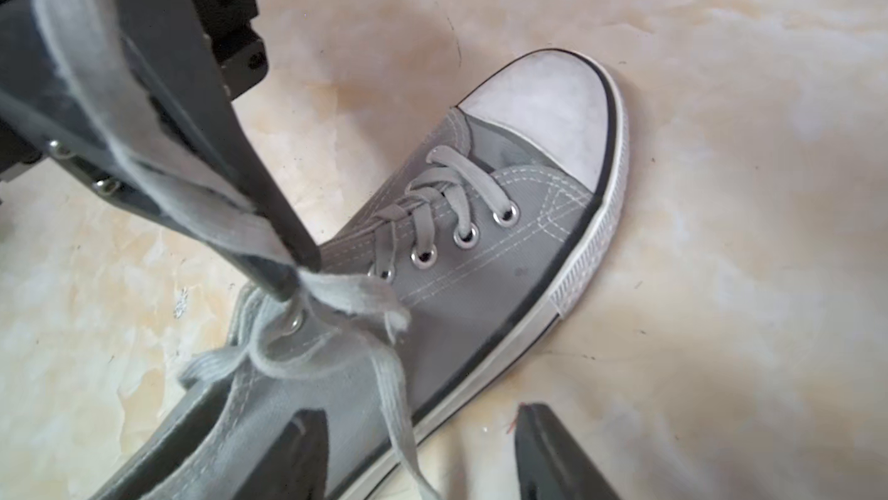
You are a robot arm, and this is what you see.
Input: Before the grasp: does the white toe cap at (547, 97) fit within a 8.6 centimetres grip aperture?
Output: Yes.
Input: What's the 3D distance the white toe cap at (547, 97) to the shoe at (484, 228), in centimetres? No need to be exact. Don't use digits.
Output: Six centimetres.
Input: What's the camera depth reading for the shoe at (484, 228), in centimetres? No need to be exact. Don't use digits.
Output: Fifteen centimetres.
